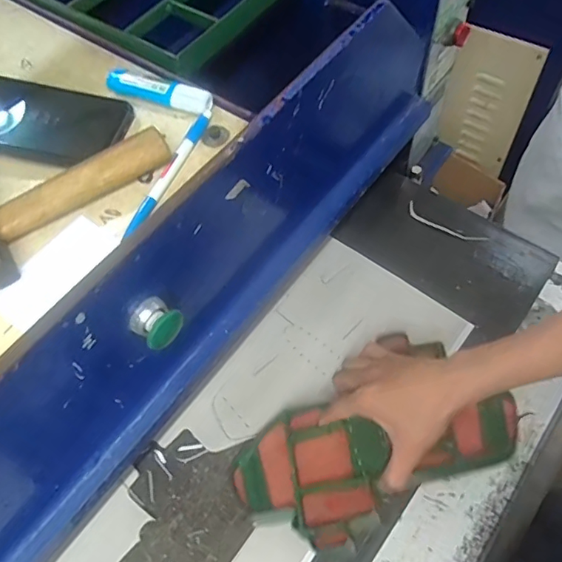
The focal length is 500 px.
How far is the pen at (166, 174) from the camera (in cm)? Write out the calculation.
Edge pixels: (209, 109), (125, 238)
Physical size across the view ~ 12.3 cm
Apparent size = sqrt((209 - 125)**2 + (238 - 109)**2) = 154 px
Distance from the camera = focal length * physical size / apparent size = 500 * 12.3 / 154 = 39.9 cm
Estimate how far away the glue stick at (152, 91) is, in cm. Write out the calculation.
Edge pixels: (106, 78), (212, 104)
Physical size across the view ~ 9.6 cm
Apparent size = sqrt((212 - 106)**2 + (104 - 78)**2) = 109 px
Distance from the camera = focal length * physical size / apparent size = 500 * 9.6 / 109 = 44.0 cm
